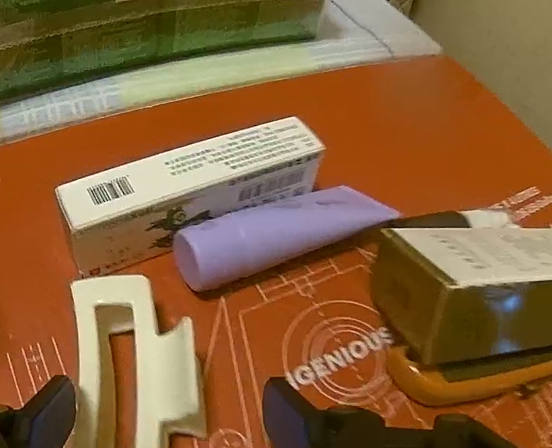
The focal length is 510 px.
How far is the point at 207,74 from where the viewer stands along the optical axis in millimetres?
324

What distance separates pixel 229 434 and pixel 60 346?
0.262 feet

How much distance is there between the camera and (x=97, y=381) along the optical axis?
0.529ft

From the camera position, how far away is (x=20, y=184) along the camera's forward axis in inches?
9.48

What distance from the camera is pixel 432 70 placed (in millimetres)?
399

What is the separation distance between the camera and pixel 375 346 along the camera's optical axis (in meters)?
0.227

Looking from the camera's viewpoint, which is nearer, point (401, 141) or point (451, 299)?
point (451, 299)

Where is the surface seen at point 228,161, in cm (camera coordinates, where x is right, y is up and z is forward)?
(-2.1, 2.8, 22.7)

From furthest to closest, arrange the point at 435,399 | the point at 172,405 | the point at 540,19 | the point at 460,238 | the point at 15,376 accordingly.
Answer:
the point at 540,19, the point at 460,238, the point at 435,399, the point at 15,376, the point at 172,405

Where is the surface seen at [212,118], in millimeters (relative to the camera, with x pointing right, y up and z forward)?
(-37, 64, 301)

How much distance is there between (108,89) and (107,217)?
0.132 metres

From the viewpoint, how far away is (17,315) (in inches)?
7.72

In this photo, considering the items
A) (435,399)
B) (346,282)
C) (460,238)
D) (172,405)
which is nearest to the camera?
(172,405)

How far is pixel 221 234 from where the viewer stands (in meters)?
0.213

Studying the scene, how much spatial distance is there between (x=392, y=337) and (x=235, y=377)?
7.8 centimetres

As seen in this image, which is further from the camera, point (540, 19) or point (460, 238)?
point (540, 19)

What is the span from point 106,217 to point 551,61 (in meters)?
0.859

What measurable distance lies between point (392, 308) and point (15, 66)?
241mm

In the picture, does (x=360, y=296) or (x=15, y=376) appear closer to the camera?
(x=15, y=376)

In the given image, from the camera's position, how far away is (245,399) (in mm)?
197

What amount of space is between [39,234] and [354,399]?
16.6cm

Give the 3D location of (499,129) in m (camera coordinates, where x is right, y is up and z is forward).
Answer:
(0.179, 0.075, 0.369)

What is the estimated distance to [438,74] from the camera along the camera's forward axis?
39.7cm
